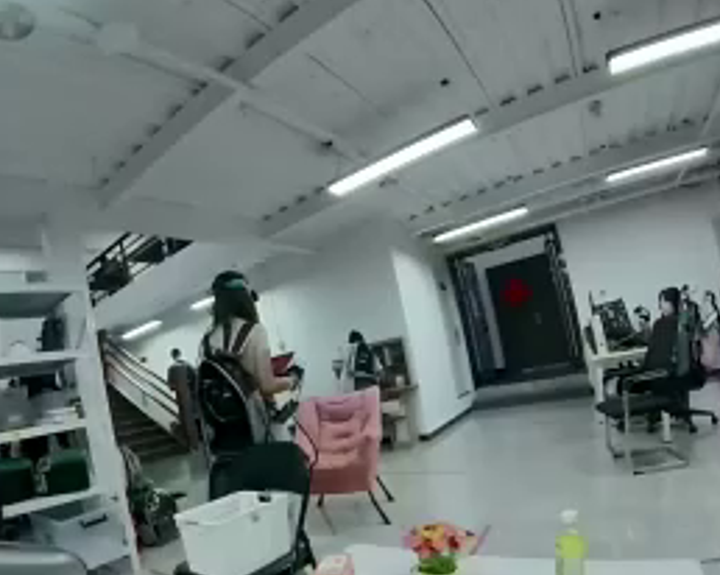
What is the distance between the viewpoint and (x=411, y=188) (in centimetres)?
510.5

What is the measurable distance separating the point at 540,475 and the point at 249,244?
3.58 meters

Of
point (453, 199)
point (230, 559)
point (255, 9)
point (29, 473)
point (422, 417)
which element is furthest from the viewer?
point (453, 199)

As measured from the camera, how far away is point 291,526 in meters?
1.30

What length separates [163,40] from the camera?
2032 mm

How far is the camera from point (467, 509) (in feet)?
8.51

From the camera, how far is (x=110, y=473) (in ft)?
7.50

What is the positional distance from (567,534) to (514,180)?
5293 millimetres

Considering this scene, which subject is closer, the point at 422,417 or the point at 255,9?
the point at 255,9

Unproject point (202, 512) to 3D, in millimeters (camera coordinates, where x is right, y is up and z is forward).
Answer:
(-513, -780, 1261)

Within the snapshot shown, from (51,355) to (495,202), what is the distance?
5.23 meters

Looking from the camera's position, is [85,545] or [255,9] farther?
[255,9]

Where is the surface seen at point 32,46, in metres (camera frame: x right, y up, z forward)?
(-1.487, 1.346, 1.653)

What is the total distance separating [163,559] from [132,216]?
282.7 centimetres

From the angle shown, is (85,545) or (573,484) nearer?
(85,545)

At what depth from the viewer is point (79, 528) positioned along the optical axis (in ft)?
5.45

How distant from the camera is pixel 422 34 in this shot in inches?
105.55

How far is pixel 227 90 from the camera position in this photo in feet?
7.81

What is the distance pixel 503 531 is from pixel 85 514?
7.678ft

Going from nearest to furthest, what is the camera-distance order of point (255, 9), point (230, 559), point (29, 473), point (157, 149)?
point (230, 559)
point (29, 473)
point (255, 9)
point (157, 149)

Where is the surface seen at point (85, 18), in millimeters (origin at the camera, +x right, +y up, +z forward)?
(-1024, 1223, 1466)

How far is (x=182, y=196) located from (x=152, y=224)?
1.350 ft

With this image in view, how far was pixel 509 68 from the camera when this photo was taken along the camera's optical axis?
10.577ft
